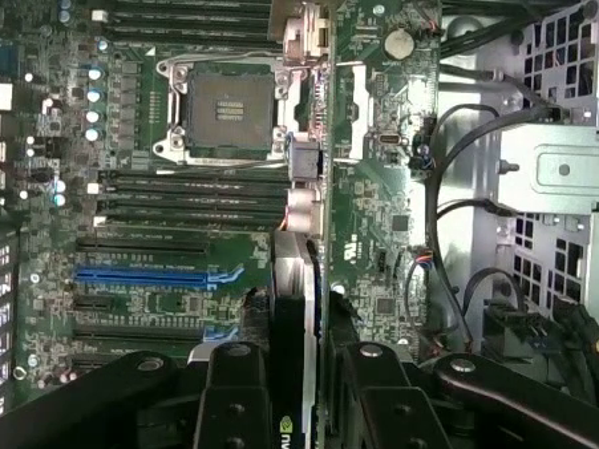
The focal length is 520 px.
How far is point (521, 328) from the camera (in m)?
0.29
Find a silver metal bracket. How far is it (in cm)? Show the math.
Position in the image: (559, 169)
Edge pixels: (574, 214), (579, 127)
Size in pixels = sqrt((579 - 574)^2 + (214 - 127)^2) = 87 px
True size: about 4.8 cm
Distance from the camera = focal length * true size / size in pixels = 520 * 4.8 / 87 = 28.7 cm
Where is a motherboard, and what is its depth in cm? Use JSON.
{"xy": [153, 126], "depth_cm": 35.8}
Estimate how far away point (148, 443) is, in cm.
9.3
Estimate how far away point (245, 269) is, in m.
0.36
